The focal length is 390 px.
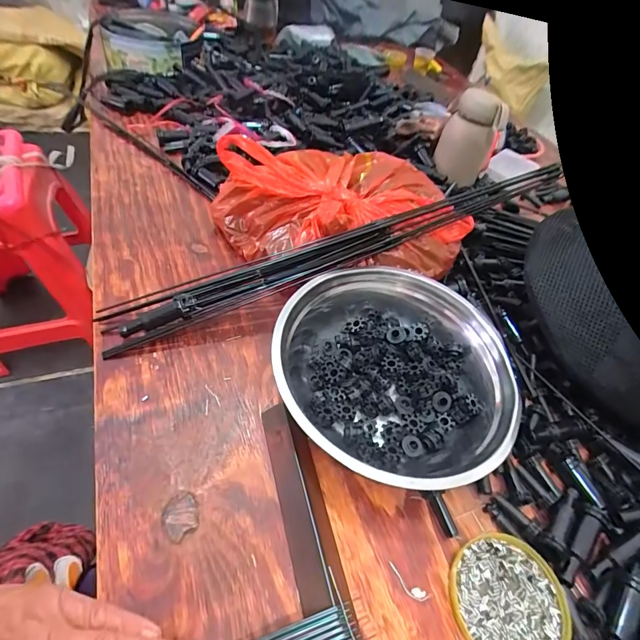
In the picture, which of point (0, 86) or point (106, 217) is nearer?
point (106, 217)

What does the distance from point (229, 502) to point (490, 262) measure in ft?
1.364

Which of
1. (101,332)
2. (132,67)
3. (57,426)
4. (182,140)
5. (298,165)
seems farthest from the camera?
(57,426)

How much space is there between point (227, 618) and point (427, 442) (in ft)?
0.664

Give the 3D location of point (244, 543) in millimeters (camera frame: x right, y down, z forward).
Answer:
(-57, 167, 289)

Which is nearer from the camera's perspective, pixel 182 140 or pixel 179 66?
pixel 182 140

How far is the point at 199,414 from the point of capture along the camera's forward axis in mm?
350

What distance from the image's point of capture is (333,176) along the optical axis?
43.5cm

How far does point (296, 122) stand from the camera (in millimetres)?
637

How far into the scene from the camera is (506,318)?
0.457m

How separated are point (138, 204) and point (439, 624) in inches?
22.13

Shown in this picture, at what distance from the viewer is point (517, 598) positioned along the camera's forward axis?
28.9 cm

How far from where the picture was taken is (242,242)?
47.3 centimetres

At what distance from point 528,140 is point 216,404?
821 millimetres

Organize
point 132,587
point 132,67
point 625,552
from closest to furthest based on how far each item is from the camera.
point 132,587, point 625,552, point 132,67

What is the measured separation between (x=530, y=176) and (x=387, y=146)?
0.265 metres

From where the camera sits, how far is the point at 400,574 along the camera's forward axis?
0.291 meters

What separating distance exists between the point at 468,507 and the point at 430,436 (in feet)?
0.212

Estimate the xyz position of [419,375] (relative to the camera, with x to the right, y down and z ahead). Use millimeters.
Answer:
(95, 54, 372)

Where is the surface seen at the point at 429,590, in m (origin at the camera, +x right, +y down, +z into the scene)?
(0.081, 0.201, 0.288)

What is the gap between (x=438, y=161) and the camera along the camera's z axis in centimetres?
64.0

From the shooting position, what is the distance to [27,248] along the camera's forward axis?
885mm

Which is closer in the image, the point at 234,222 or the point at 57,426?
the point at 234,222
